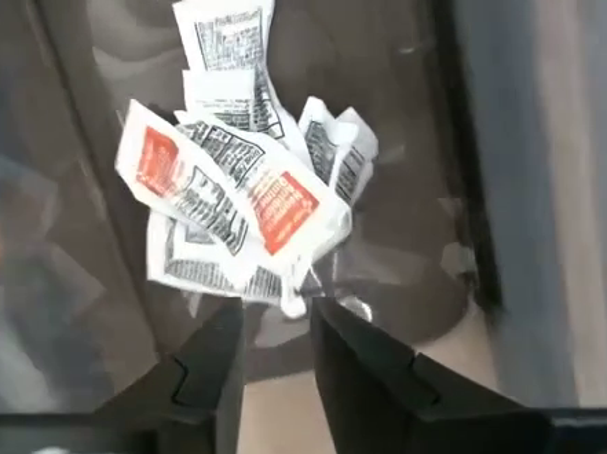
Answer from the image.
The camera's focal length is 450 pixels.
Give your best guess for how wide the orange label seen at (284, 204) is. Answer in m. about 0.017 meters
